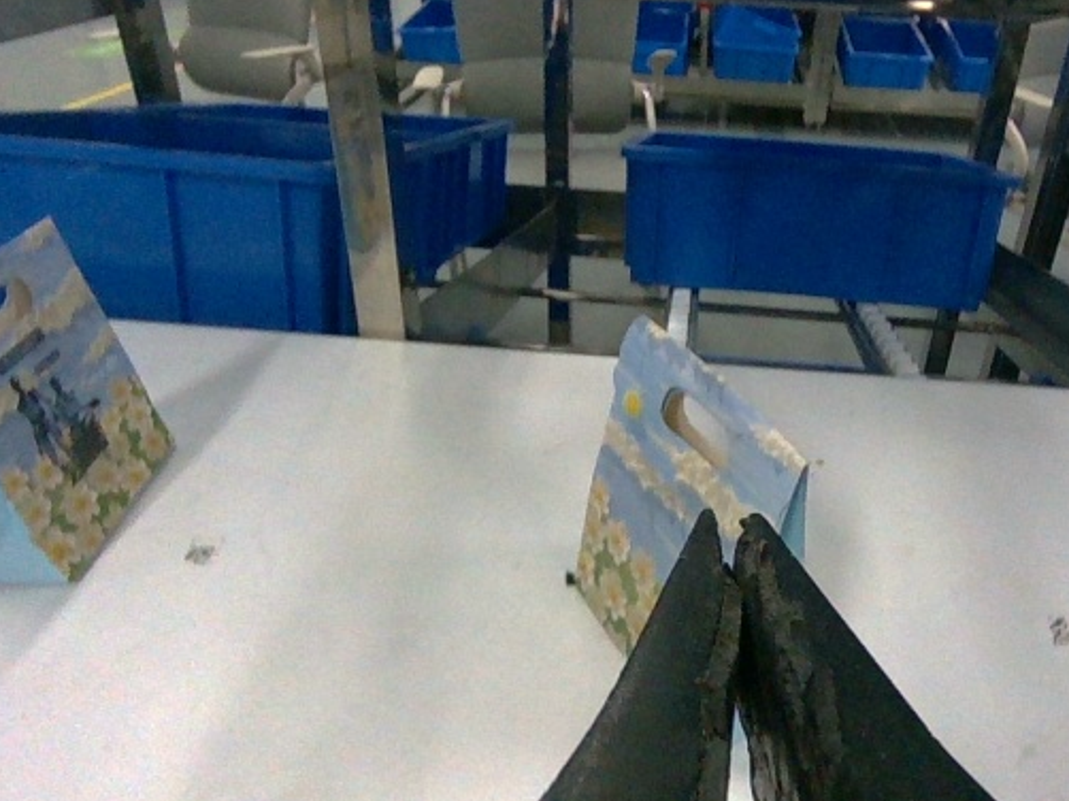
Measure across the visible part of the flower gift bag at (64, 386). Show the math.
Real span ~ 18.4 cm
Opposite edges: (64, 241), (64, 582)
Apparent span = 582 - 241 = 341 px
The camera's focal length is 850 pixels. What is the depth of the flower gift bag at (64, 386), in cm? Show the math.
Depth = focal length * real span / apparent span = 850 * 18.4 / 341 = 45.9 cm
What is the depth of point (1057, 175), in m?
1.205
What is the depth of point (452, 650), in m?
0.425
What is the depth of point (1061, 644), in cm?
45.4
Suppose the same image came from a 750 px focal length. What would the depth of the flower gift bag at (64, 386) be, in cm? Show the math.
Depth = focal length * real span / apparent span = 750 * 18.4 / 341 = 40.5 cm
